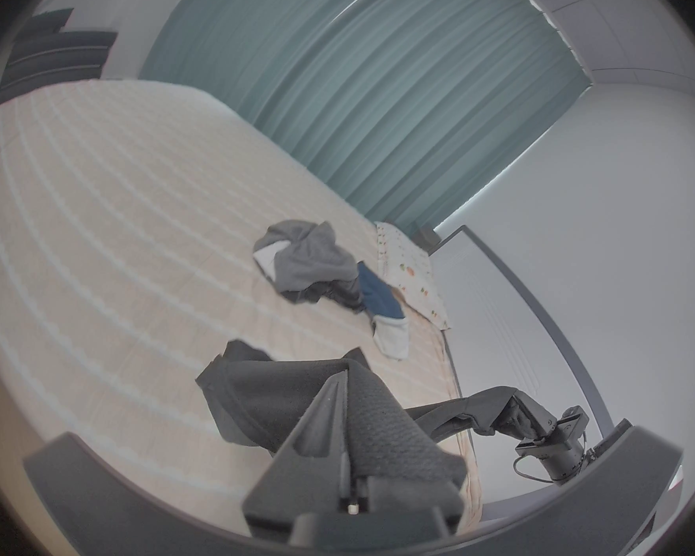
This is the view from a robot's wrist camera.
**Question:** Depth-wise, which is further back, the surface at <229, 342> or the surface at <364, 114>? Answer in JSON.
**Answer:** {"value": "surface at <364, 114>"}

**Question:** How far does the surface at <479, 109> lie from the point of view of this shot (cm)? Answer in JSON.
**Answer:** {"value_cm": 104.7}

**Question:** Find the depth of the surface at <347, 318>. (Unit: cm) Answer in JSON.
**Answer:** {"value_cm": 55.8}

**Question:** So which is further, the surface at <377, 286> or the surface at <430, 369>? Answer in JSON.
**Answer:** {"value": "surface at <430, 369>"}

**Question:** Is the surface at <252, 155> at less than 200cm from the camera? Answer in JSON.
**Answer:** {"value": true}

